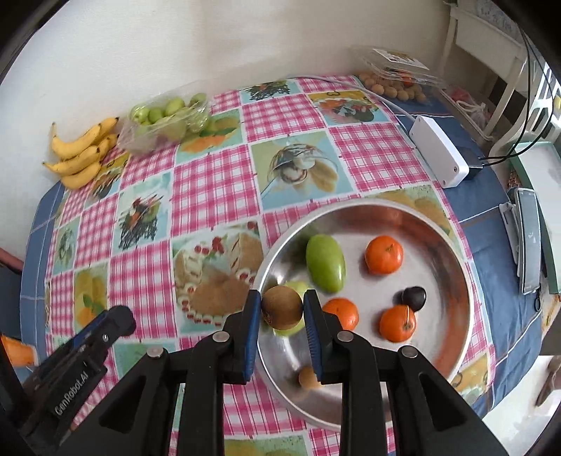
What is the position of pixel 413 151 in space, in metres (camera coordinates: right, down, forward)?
(0.208, -0.139, 0.264)

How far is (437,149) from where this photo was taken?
0.226 meters

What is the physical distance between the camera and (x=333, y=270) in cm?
18.8

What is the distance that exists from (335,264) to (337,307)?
39mm

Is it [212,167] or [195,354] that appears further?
[212,167]

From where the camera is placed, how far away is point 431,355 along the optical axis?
6.48 inches

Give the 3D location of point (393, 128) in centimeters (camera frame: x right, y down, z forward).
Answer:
(18.9, -18.7, 28.4)

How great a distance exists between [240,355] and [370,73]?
53.1cm

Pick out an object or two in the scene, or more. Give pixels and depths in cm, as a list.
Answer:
- metal bowl (448, 247): 17.8 cm
- brown kiwi (281, 307): 11.8 cm

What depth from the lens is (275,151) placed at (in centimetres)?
28.5

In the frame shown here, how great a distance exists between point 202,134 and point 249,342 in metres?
0.351

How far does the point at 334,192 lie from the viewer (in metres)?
0.252

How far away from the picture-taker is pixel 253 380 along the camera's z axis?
0.184 m

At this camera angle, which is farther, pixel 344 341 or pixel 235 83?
pixel 235 83

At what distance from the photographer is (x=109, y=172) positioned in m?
0.332

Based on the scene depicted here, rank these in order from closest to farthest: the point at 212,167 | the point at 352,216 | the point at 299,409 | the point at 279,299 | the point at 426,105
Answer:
1. the point at 279,299
2. the point at 299,409
3. the point at 352,216
4. the point at 212,167
5. the point at 426,105

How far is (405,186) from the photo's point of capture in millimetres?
244

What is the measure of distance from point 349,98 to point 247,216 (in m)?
0.303
